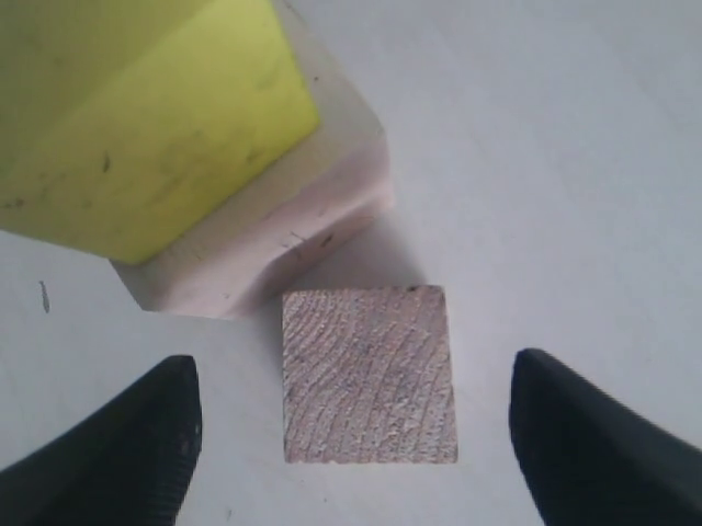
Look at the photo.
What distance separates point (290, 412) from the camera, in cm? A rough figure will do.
16 cm

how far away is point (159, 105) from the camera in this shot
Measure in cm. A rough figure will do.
9 cm

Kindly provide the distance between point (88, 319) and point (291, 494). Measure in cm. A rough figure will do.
11 cm

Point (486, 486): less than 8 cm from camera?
No

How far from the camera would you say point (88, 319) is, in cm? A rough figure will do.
22 cm

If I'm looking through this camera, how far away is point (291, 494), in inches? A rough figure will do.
8 in

